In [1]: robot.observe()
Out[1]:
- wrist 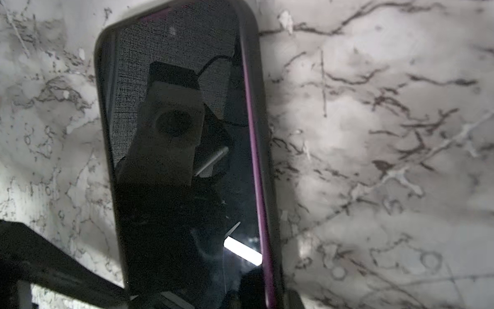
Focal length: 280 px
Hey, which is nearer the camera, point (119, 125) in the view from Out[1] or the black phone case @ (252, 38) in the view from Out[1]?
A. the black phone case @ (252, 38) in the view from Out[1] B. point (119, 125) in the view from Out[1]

A

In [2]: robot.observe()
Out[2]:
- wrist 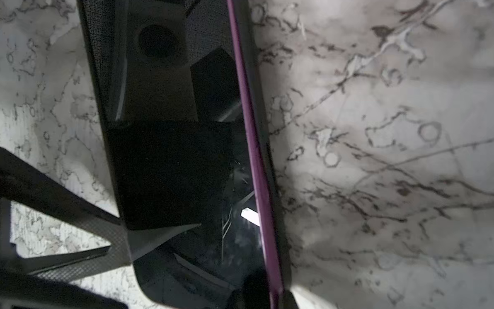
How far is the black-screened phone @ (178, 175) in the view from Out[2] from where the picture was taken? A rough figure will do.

5 in

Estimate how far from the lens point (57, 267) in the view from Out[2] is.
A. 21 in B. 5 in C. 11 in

B

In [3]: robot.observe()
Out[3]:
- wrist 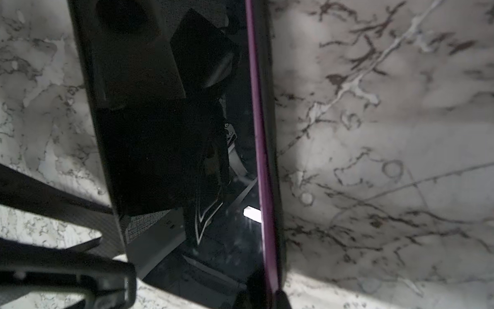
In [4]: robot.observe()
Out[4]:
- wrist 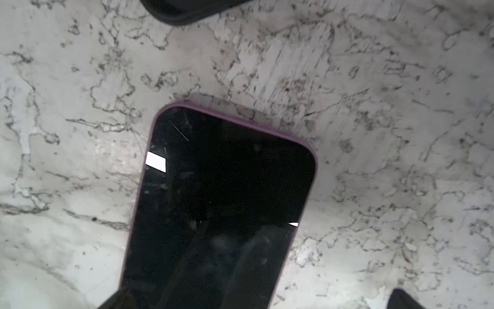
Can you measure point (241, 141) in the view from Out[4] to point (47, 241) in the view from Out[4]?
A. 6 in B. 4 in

B

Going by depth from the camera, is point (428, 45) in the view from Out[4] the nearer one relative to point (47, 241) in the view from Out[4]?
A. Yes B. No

A

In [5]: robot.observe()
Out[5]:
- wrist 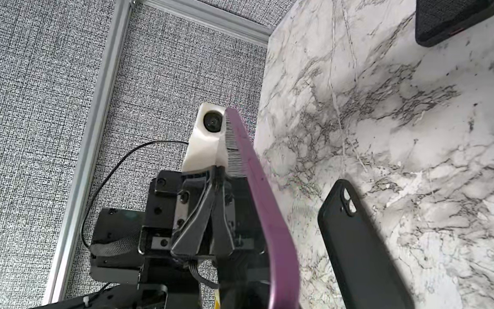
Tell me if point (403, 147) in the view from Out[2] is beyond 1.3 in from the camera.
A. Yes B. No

A

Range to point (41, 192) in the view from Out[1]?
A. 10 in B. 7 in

B

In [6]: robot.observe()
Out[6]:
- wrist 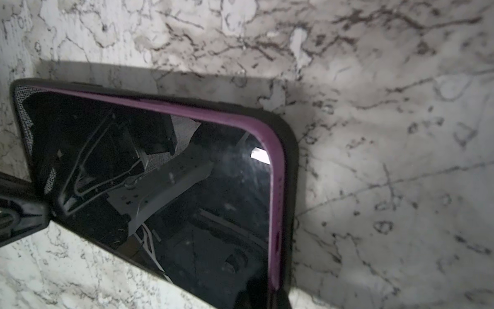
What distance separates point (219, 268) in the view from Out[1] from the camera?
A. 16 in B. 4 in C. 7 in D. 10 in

B

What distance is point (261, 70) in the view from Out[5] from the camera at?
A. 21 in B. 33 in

B

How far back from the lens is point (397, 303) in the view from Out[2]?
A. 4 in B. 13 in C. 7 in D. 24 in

A

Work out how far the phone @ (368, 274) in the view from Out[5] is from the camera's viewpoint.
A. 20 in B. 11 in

B

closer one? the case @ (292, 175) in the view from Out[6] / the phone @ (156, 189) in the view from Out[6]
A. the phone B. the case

B

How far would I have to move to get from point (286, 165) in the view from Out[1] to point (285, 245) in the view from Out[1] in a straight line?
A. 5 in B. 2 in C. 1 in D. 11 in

C

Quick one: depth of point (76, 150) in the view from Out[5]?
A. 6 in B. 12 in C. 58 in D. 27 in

D

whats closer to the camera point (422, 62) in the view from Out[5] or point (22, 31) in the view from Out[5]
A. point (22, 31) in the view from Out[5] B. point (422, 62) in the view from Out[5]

B

